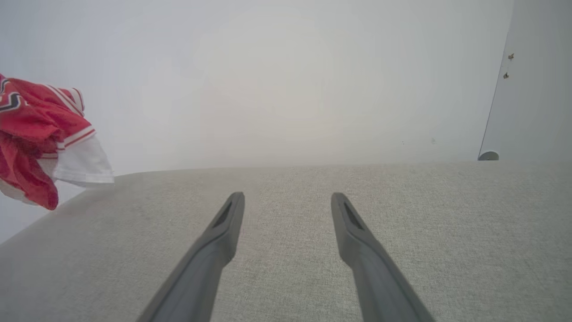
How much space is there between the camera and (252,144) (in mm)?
611

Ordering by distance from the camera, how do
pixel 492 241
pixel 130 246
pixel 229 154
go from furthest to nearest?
1. pixel 229 154
2. pixel 130 246
3. pixel 492 241

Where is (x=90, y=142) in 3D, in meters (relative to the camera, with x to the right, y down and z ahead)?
(-0.345, -0.032, 0.386)

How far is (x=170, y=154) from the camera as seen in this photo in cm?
70.1

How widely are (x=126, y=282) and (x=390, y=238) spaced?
0.911 ft

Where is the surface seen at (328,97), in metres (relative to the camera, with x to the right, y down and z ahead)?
(0.100, -0.143, 0.504)

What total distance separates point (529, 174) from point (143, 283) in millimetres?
479

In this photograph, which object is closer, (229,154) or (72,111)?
(72,111)

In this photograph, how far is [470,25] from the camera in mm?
378

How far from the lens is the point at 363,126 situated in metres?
0.516

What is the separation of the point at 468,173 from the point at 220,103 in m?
0.527

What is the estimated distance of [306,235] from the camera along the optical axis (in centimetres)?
23.7

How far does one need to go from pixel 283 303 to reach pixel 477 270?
161mm

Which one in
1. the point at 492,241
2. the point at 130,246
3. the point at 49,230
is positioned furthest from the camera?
the point at 49,230

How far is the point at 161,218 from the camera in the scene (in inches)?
12.80

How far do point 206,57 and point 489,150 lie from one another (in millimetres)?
692

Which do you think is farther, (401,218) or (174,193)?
(174,193)

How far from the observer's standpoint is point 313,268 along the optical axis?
0.203 meters

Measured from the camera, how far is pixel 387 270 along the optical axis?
6.9 centimetres

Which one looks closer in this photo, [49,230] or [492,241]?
[492,241]

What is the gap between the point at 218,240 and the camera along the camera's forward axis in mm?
80

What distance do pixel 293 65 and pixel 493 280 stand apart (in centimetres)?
46.6

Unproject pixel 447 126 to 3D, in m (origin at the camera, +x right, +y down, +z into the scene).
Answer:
(0.352, -0.074, 0.470)
